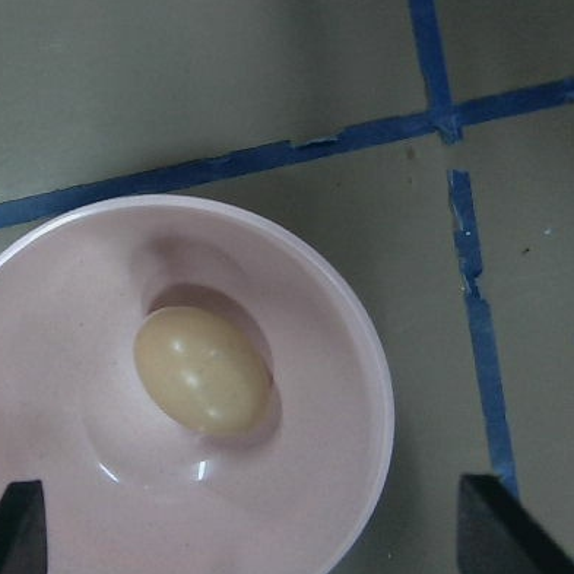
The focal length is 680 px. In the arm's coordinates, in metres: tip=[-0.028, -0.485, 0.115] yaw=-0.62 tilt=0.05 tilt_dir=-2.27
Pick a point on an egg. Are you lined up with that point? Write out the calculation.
Egg: pixel (205, 374)
Going straight down, the gripper lands at: (229, 375)
Gap right in the picture ≈ -0.009 m
Gap up in the picture ≈ 0.000 m
Picture right, in the arm's axes = (cos(yaw), sin(yaw)) = (cos(-0.62), sin(-0.62)) = (0.814, -0.581)
Picture up, in the arm's axes = (-sin(yaw), cos(yaw)) = (0.581, 0.814)
Move = gap right × picture right + gap up × picture up = -0.009 × (0.814, -0.581) + 0.000 × (0.581, 0.814) = (-0.007, 0.005) m
New position = tip + move = (-0.028, -0.485) + (-0.007, 0.005) = (-0.035, -0.480) m
Distance to move = √((-0.007)² + 0.005²) = 0.009 m
Lined up (within 0.02 m)? 0.009 < 0.02, so yes
